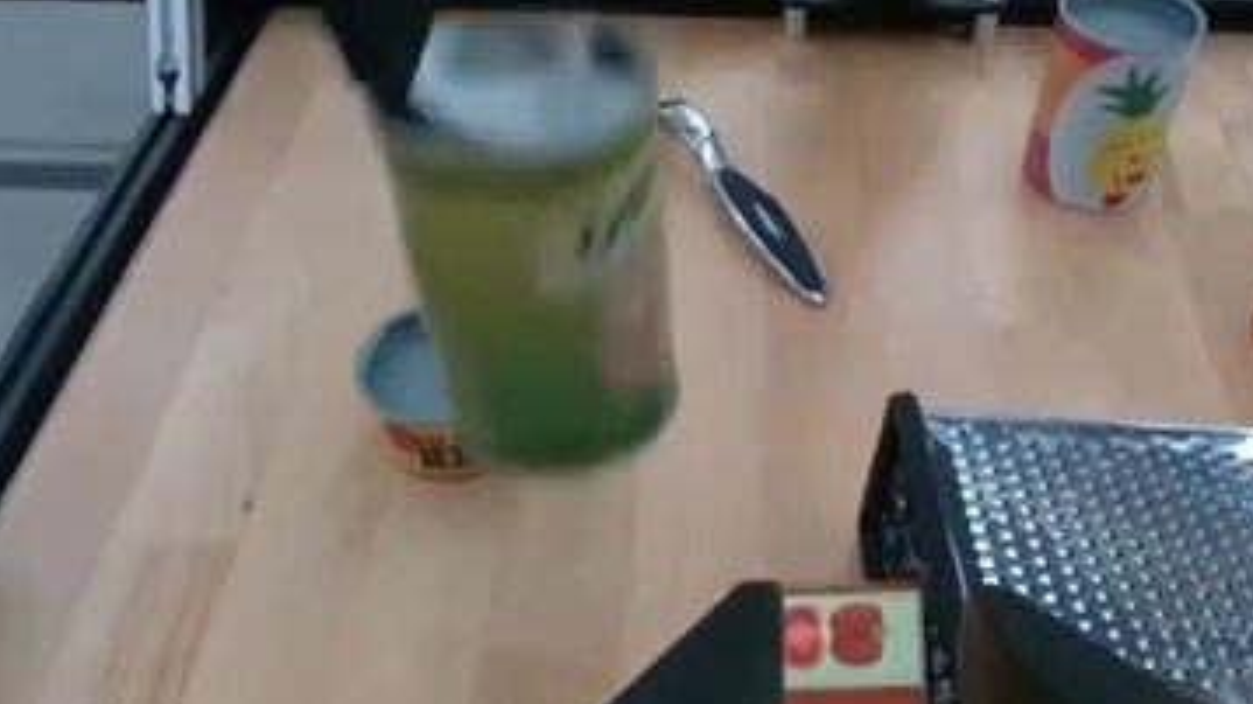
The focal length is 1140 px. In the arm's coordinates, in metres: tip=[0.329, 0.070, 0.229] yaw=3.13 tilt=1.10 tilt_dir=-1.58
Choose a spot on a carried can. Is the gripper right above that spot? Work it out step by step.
Carried can: at (537, 239)
Going straight down, the gripper lands: below the image
Error right in the image ≈ -0.064 m
Error up in the image ≈ 0.149 m
Image right, in the arm's axes = (cos(yaw), sin(yaw)) = (cos(3.13), sin(3.13)) = (-1.000, 0.012)
Image up, in the arm's axes = (-sin(yaw), cos(yaw)) = (-0.012, -1.000)
Move = error right * image right + error up * image up = -0.064 * (-1.000, 0.012) + 0.149 * (-0.012, -1.000) = (0.062, -0.150) m
New position = tip + move = (0.329, 0.070) + (0.062, -0.150) = (0.391, -0.080) m
Distance to move = sqrt(0.062^2 + (-0.150)^2) = 0.162 m
Lined up (within 0.02 m)? 0.162 >= 0.02, so no
